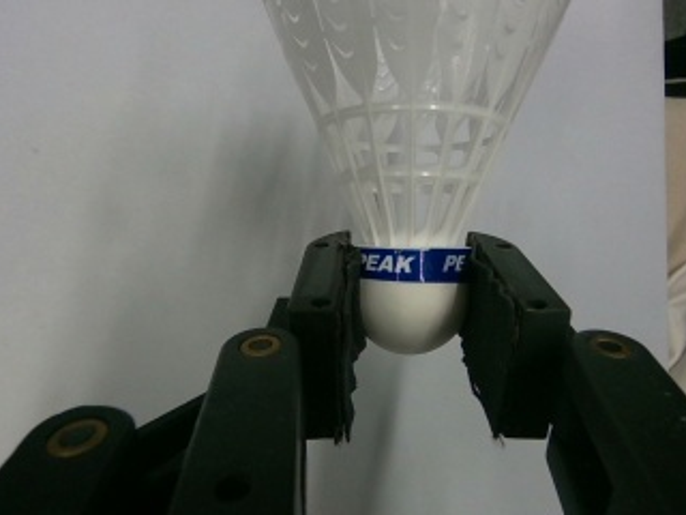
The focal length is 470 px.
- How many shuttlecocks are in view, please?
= Just one.
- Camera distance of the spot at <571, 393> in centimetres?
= 6.7
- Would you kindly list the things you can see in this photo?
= A shuttlecock, the dark gripper jaws holding it, and a pale surface behind them.
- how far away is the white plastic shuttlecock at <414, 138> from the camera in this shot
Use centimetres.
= 8.1
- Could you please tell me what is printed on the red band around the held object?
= The band is blue; it reads PEAK.
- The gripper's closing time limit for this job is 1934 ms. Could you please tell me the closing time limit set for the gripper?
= 1934 ms.
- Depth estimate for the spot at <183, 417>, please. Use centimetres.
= 7.0
